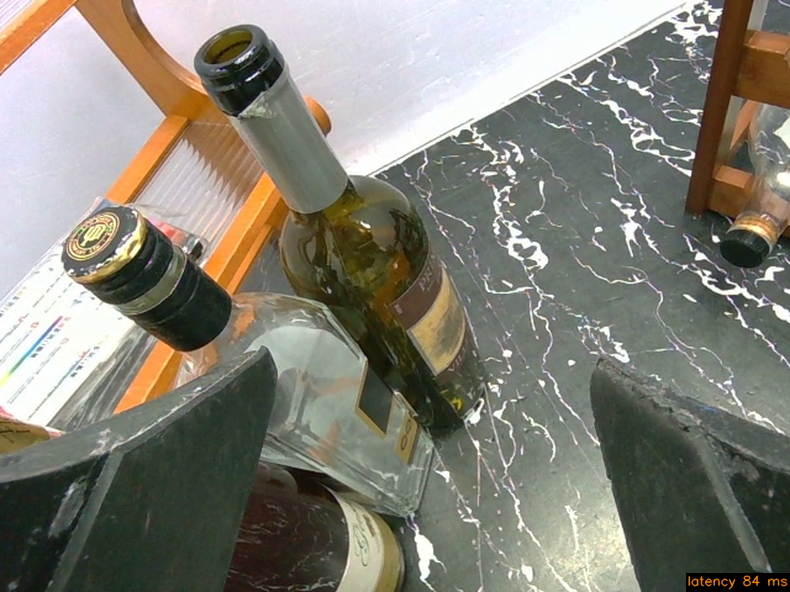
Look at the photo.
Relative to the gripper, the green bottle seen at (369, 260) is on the left.
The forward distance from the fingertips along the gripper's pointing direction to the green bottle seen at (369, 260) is 8.9 centimeters.
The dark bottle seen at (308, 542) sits 14.2 centimeters from the gripper's fingertips.
